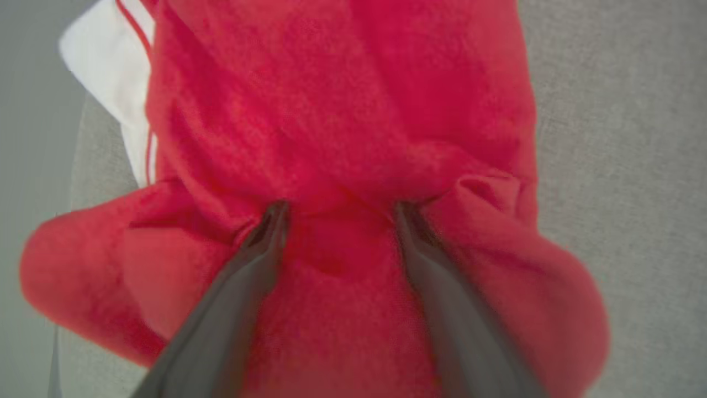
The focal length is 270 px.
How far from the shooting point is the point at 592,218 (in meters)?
0.120

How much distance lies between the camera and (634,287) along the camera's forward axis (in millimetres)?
122

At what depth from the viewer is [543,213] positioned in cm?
12.1

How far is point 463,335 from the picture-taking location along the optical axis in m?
0.061

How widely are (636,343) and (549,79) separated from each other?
138 mm

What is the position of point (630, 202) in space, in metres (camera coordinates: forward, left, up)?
(0.118, -0.129, -0.005)

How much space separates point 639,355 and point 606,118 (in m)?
0.121

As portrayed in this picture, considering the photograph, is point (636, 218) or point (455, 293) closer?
point (455, 293)

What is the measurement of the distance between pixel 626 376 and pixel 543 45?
0.557ft

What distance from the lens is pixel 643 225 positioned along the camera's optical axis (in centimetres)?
11.9

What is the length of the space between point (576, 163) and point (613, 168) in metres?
0.018

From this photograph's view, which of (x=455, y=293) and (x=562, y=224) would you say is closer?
(x=455, y=293)

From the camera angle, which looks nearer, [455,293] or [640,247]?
[455,293]

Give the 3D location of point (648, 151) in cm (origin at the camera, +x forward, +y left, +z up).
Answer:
(11.6, -13.6, 1.8)

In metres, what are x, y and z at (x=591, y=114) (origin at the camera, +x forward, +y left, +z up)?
(0.116, -0.107, 0.034)

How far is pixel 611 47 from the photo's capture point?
4.48 inches

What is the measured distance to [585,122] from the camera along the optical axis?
117 mm

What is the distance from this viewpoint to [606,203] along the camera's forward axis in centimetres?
11.9

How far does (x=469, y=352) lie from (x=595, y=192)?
0.111 meters

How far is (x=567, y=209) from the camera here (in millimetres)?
120

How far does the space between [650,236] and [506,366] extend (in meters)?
0.129
